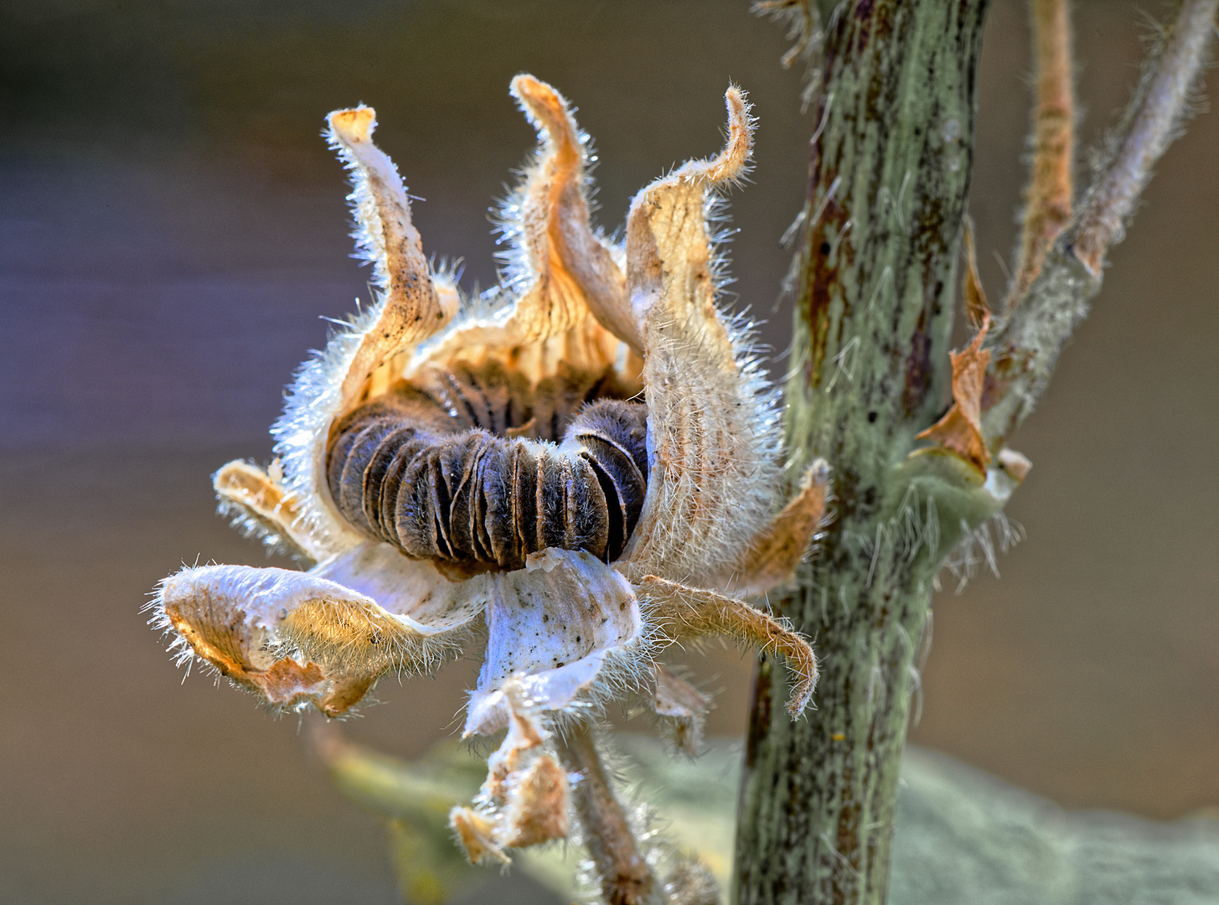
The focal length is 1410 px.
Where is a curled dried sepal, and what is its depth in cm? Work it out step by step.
Position in the image: (697, 380)
Edges: (709, 582), (726, 95)
Apparent size = √((726 − 709)² + (582 − 95)²) = 487 px
Real size ≈ 2.1 cm
Depth = focal length × real size / apparent size = 1410 × 2.1 / 487 = 6.1 cm
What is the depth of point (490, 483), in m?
0.059
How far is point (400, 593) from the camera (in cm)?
6.2
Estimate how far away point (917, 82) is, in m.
0.064
